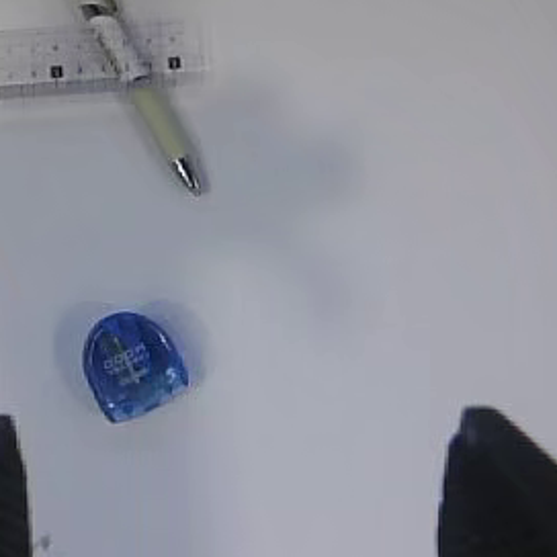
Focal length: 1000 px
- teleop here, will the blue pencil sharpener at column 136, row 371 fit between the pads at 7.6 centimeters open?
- Yes
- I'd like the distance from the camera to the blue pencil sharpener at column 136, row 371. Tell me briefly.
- The blue pencil sharpener at column 136, row 371 lies at roughly 39.3 centimeters from the camera.
